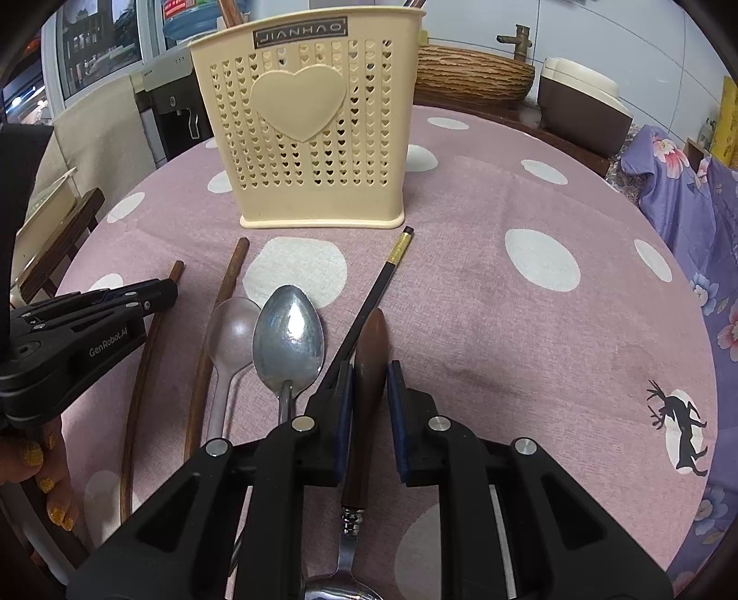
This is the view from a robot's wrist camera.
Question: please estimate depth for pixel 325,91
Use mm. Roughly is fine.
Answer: 126 millimetres

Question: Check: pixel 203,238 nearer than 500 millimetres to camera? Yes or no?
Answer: yes

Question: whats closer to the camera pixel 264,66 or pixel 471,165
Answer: pixel 264,66

